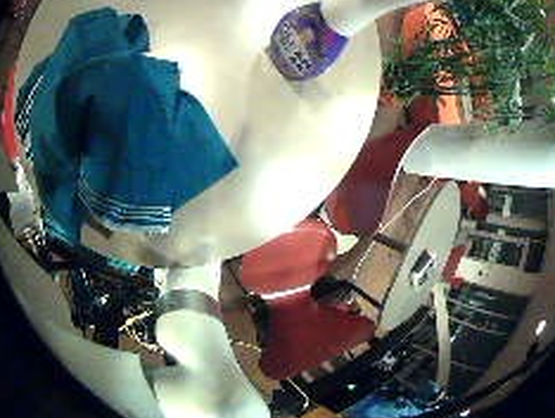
the purple label distance from lens - 12.1 cm
round white table in frame - yes
